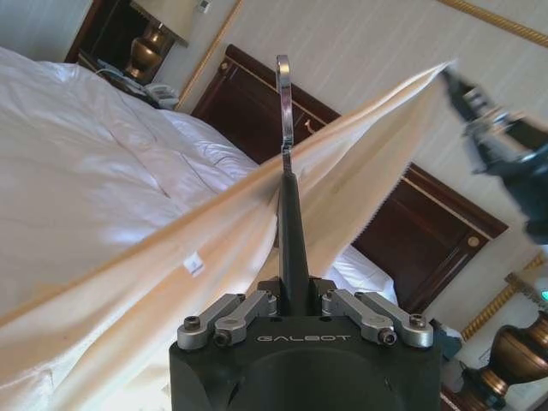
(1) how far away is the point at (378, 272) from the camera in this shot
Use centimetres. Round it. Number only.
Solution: 158
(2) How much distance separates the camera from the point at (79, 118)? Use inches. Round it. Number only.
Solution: 44
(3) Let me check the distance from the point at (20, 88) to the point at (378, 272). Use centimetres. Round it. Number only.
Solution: 154
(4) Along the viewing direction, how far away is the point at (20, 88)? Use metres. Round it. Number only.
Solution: 1.04
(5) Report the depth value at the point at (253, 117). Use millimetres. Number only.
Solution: 2153
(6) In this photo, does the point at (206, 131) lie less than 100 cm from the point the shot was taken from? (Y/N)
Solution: N
